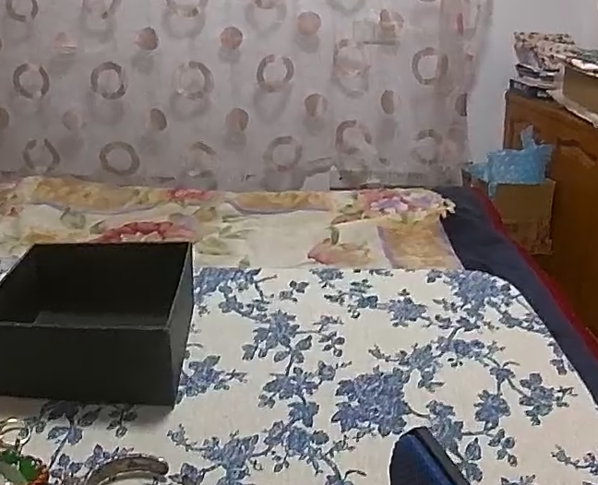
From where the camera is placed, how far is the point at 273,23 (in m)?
2.075

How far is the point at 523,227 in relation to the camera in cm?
188.3

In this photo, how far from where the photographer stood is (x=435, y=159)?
228.5cm

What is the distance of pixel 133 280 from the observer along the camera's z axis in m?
0.425

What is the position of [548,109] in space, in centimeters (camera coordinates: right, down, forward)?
(93.4, -48.3, 190.8)

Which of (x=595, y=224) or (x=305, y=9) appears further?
(x=305, y=9)

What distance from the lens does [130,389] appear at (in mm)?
324

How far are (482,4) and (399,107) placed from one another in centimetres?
56.6

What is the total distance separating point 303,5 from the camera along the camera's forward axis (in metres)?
2.057

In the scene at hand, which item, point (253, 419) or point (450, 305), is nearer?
point (253, 419)

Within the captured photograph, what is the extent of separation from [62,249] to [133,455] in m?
0.202

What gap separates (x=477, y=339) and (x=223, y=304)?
0.203 m

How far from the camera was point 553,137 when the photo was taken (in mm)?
1885

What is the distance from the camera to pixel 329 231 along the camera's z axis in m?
1.346

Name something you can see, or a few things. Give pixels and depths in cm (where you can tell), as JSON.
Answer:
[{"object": "blue-flowered bench", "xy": [348, 440], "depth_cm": 31.4}, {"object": "open black box", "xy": [85, 325]}]

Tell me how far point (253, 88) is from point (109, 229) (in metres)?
1.025

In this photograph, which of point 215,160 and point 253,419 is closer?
point 253,419

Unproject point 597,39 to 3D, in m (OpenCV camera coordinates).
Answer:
(1.361, -0.880, 2.148)
